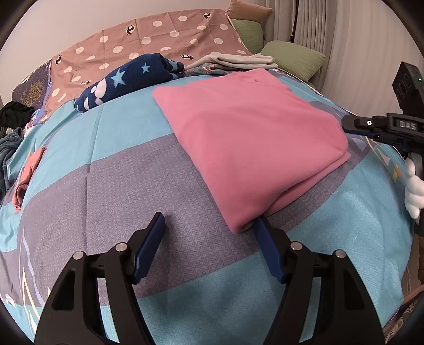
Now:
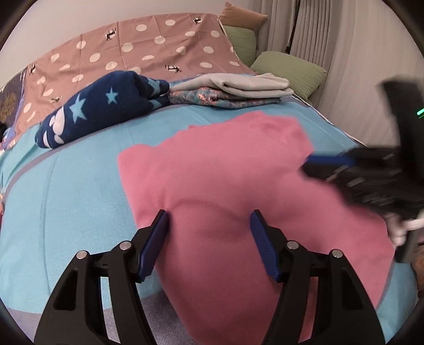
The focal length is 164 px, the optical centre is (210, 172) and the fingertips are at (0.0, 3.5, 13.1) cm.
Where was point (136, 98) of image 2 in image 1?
[162, 69]
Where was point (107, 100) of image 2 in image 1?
[142, 70]
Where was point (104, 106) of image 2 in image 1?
[140, 75]
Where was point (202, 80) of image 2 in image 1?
[205, 58]
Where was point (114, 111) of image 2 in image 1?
[147, 78]
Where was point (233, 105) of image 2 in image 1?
[226, 72]
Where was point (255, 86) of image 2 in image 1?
[243, 61]
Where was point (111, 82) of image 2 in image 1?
[144, 59]
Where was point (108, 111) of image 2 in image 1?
[142, 78]
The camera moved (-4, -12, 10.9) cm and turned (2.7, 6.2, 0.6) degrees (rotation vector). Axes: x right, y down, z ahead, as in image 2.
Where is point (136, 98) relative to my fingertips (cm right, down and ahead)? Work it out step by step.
In image 1: (162, 69)
Lens distortion: too large to triangulate
Depth by eye ≈ 22.4 cm
Right of the camera ≈ -11.8 cm
Down from the camera ≈ -11.9 cm
From the fingertips = (right, down, depth) - fingertips = (-11.8, -11.9, 22.4) - (0.0, 3.5, 13.1) = (-11.8, -15.4, 9.3) cm
Would the fingertips close on that exact spot? no
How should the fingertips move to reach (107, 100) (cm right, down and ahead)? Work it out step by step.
In image 1: (142, 70)
Lens distortion: too large to triangulate
Depth by eye ≈ 20.7 cm
Right of the camera ≈ -16.5 cm
Down from the camera ≈ -11.6 cm
From the fingertips = (right, down, depth) - fingertips = (-16.5, -11.6, 20.7) - (0.0, 3.5, 13.1) = (-16.5, -15.1, 7.6) cm
Would the fingertips close on that exact spot? no
